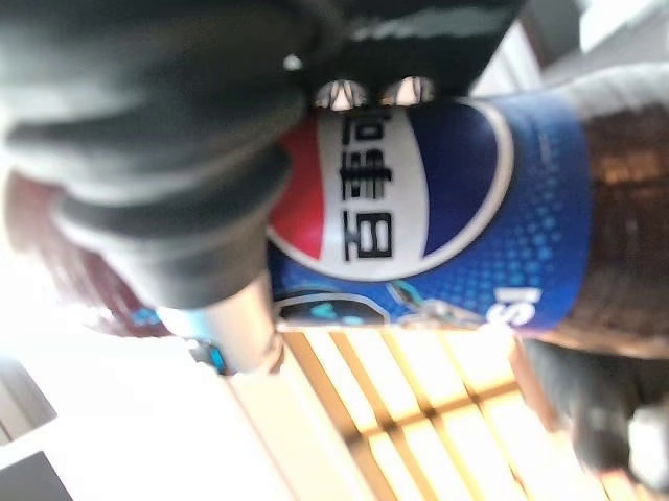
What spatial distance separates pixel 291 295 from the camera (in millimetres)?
76

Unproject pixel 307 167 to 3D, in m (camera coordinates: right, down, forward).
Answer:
(-0.002, -0.021, 0.069)

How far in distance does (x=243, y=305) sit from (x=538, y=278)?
0.063 m

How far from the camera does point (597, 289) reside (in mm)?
68

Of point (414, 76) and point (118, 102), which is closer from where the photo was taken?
point (118, 102)

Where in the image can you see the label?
(417, 209)

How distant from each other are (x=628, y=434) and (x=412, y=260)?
5.68 inches

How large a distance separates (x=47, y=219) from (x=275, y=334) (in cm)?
6.0

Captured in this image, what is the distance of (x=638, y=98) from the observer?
0.065 metres

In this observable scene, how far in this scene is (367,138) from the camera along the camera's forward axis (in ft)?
0.227

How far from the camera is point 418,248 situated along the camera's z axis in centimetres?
6.6

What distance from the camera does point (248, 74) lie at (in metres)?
0.048

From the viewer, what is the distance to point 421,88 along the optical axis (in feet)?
0.253

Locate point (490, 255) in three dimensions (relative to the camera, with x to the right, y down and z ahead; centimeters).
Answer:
(3.5, -0.2, 6.7)

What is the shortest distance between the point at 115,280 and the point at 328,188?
0.053 metres

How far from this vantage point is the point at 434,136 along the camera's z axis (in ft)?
0.219

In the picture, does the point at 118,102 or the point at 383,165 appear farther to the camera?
the point at 383,165
